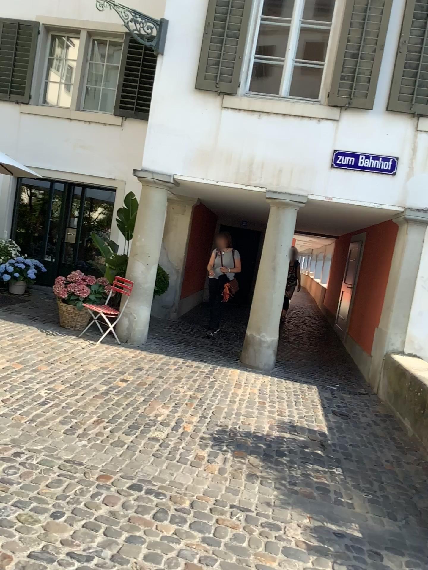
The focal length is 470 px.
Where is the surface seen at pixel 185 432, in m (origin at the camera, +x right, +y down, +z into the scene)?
(-0.23, 1.17, 3.72)

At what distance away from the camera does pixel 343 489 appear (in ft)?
10.7

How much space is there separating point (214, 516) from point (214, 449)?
0.89 meters

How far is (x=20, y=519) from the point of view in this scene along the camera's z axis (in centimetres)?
228

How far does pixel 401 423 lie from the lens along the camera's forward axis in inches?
190

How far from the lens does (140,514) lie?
2.50 m

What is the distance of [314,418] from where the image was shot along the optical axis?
456 centimetres

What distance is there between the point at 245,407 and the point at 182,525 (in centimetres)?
212

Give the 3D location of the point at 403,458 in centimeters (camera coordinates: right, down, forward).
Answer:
(159, 148, 401)

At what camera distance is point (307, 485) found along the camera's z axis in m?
3.21

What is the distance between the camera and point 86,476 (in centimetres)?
276

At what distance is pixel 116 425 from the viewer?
11.7 feet

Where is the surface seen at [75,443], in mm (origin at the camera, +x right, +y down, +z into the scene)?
(-927, 1065, 3162)

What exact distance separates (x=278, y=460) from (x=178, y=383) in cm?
168

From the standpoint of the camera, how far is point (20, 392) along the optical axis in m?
3.90
